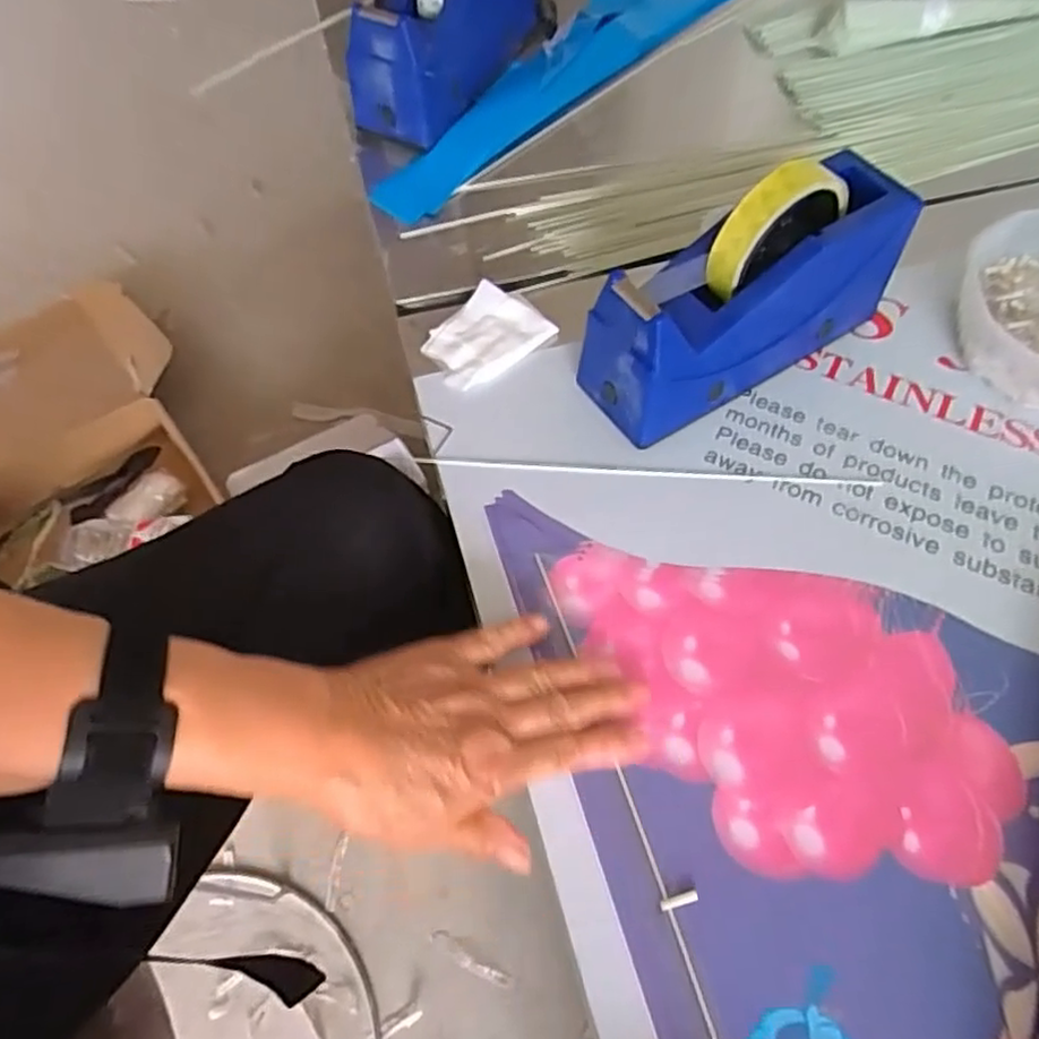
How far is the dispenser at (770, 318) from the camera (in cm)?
45.1
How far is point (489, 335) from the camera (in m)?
0.51
